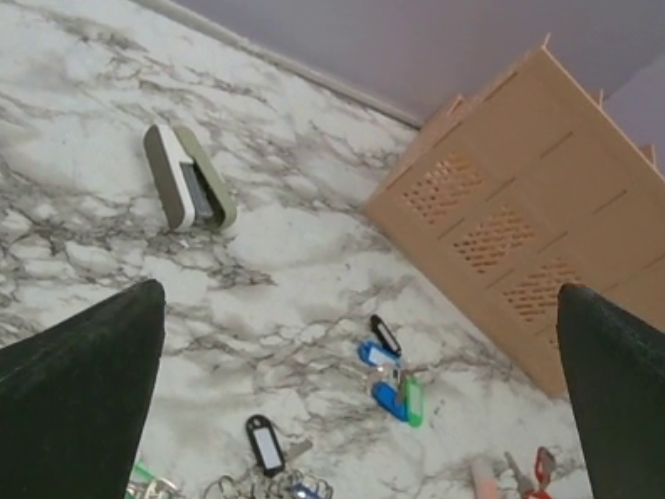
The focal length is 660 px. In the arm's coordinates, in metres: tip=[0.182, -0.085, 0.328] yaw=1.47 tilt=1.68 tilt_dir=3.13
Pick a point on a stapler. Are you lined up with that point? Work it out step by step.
Stapler: pixel (195, 199)
Spot straight below the gripper: below the image
Error right in the image ≈ 0.038 m
Error up in the image ≈ 0.328 m
Image right, in the arm's axes = (cos(yaw), sin(yaw)) = (cos(1.47), sin(1.47)) = (0.101, 0.995)
Image up, in the arm's axes = (-sin(yaw), cos(yaw)) = (-0.995, 0.101)
Move = error right × image right + error up × image up = 0.038 × (0.101, 0.995) + 0.328 × (-0.995, 0.101) = (-0.323, 0.071) m
New position = tip + move = (0.182, -0.085) + (-0.323, 0.071) = (-0.141, -0.014) m
Distance to move = √((-0.323)² + 0.071²) = 0.331 m
Lined up (within 0.02 m)? 0.331 ≥ 0.02, so no
